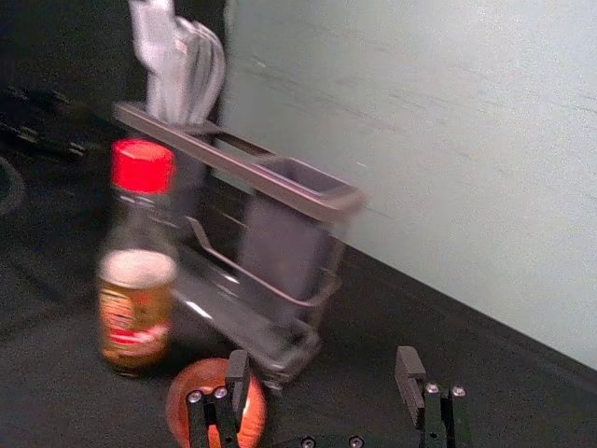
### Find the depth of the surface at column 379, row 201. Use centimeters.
approx. 82.9cm

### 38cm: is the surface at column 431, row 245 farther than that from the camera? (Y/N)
Y

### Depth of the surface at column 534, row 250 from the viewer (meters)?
approx. 0.695m

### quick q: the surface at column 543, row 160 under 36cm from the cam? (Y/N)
N

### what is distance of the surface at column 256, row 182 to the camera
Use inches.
approx. 10.3in

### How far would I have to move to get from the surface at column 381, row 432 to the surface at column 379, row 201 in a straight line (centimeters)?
approx. 59.4cm

